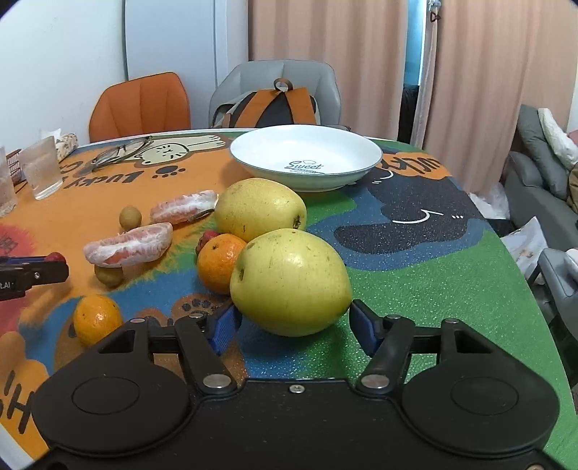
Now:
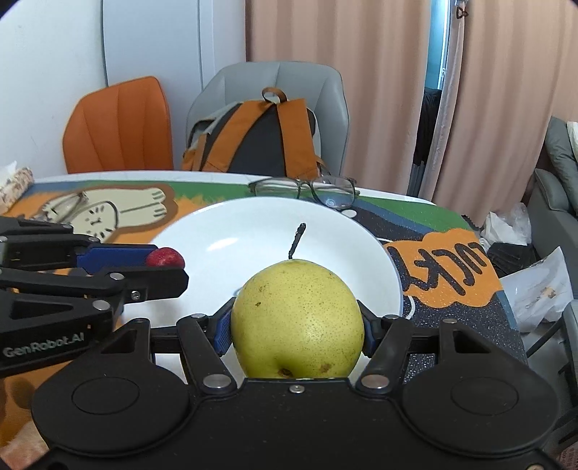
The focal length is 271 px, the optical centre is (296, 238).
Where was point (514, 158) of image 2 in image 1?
[488, 143]
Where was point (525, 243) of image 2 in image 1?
[503, 217]
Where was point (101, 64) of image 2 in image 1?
[121, 60]
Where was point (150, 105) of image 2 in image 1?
[171, 95]
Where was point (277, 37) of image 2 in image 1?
[275, 41]
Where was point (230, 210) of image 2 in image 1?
[279, 131]
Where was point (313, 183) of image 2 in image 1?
hidden
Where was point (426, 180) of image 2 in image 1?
hidden
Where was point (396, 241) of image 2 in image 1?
hidden
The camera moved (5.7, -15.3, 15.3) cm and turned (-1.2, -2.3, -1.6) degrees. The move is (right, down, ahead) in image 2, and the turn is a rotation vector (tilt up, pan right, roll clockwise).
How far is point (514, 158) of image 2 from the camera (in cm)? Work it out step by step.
In image 1: (488, 143)
Lens distortion: too large to triangulate
Depth ≈ 117.6 cm
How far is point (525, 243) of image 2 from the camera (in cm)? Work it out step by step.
In image 1: (503, 217)
Lens distortion: too large to triangulate
Depth ≈ 118.9 cm
